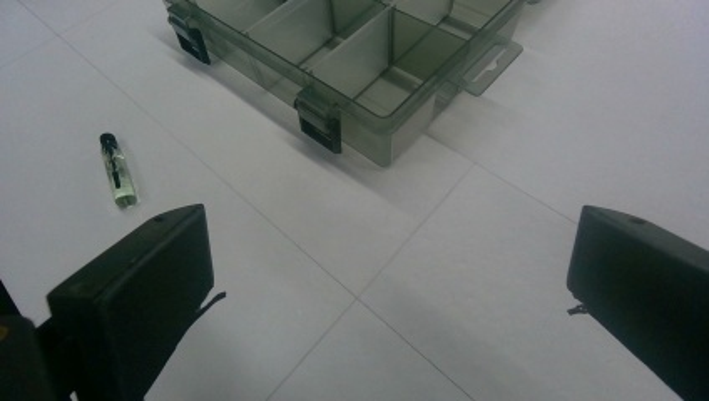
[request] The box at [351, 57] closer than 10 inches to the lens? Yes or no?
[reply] yes
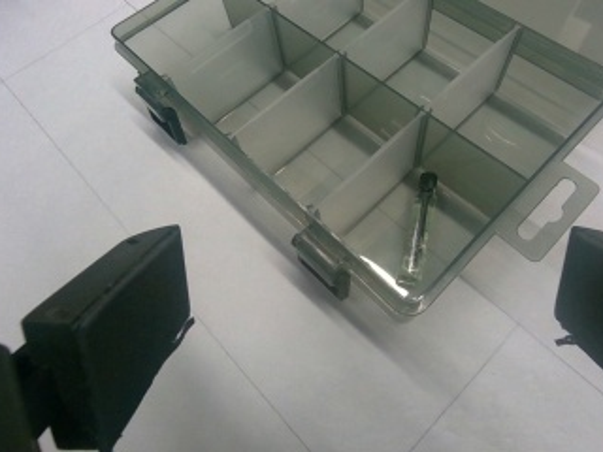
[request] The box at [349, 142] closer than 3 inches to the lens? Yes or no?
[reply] no
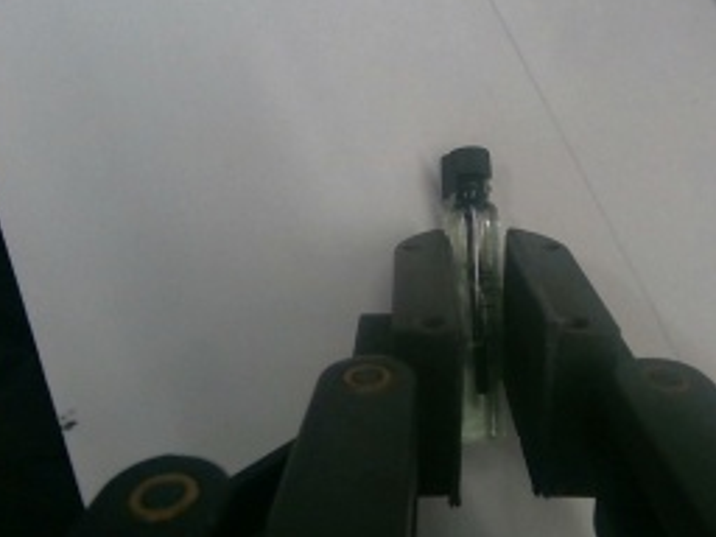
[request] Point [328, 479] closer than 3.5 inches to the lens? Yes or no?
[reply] yes
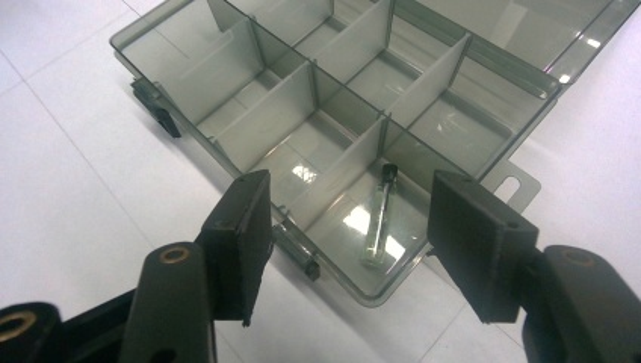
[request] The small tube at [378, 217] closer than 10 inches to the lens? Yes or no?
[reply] yes
